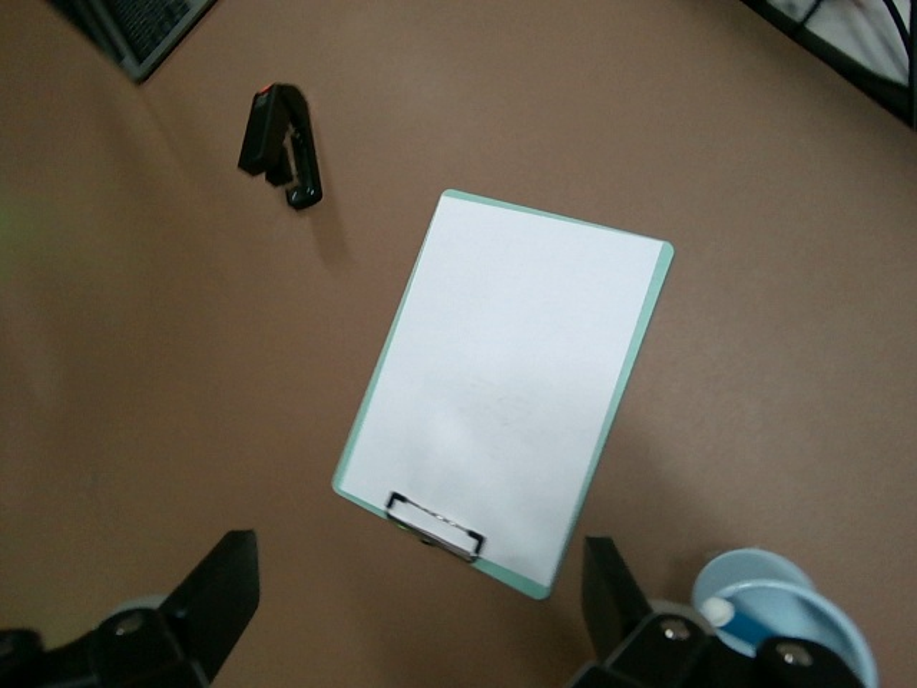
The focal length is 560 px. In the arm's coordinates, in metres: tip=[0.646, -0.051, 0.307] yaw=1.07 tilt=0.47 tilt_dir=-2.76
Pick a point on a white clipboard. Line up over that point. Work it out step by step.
White clipboard: pixel (482, 426)
Going straight down, the gripper lands at: (583, 480)
Gap right in the image ≈ -0.085 m
Gap up in the image ≈ 0.046 m
Image right, in the arm's axes = (cos(yaw), sin(yaw)) = (cos(1.07), sin(1.07)) = (0.480, 0.877)
Image up, in the arm's axes = (-sin(yaw), cos(yaw)) = (-0.877, 0.480)
Move = gap right × image right + gap up × image up = -0.085 × (0.480, 0.877) + 0.046 × (-0.877, 0.480) = (-0.081, -0.052) m
Goal = tip + move = (0.646, -0.051) + (-0.081, -0.052) = (0.565, -0.103) m
Length of the move = √((-0.081)² + (-0.052)²) = 0.096 m
Lined up before the move (within 0.02 m)? 0.096 ≥ 0.02, so no
